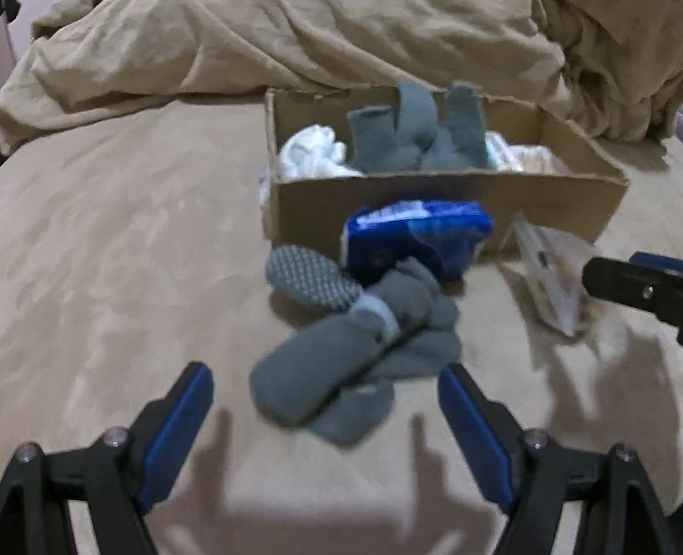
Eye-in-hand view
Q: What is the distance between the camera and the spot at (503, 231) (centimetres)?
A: 19.2 centimetres
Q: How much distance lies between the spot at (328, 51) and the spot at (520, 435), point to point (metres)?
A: 0.377 metres
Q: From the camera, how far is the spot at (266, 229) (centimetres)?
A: 21.3 centimetres
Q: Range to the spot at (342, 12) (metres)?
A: 0.295 metres
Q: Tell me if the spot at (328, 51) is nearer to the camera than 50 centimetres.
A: Yes
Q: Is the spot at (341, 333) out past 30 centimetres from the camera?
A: No
